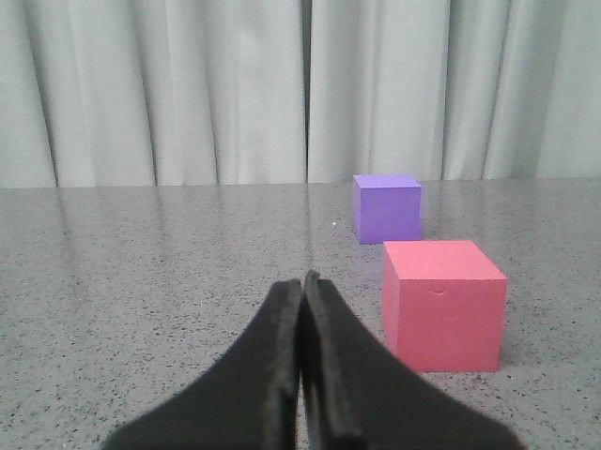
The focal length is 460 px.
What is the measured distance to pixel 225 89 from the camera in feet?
2.295

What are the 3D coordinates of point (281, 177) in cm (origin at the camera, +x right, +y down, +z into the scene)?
(-3.2, -4.2, 73.1)

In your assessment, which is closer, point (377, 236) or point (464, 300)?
point (464, 300)

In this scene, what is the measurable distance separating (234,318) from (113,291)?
0.394 ft

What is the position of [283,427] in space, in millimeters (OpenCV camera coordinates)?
(-3, 32, 66)

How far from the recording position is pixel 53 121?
70.8cm

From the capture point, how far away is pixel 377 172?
73.2 centimetres

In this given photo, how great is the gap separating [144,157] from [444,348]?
571 mm

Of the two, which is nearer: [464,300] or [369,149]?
[464,300]

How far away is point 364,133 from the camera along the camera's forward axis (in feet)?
2.399

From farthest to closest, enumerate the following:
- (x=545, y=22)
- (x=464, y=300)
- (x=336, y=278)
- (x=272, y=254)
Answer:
(x=545, y=22)
(x=272, y=254)
(x=336, y=278)
(x=464, y=300)

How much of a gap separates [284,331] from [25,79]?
2.429 feet

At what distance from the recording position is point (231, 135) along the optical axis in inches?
28.28

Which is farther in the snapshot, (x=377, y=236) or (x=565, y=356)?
(x=377, y=236)

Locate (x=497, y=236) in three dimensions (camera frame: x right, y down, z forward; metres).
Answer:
(0.206, 0.034, 0.487)

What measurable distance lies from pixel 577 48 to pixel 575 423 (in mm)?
623

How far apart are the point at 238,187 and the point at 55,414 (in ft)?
1.614

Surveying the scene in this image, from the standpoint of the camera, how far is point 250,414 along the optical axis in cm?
6.2

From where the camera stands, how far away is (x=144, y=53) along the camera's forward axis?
684 millimetres

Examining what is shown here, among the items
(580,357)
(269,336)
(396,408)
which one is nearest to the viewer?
(396,408)

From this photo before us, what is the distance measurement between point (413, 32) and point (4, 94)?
1.977 feet

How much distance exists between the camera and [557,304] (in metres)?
0.348

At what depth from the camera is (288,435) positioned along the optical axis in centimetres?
7.1
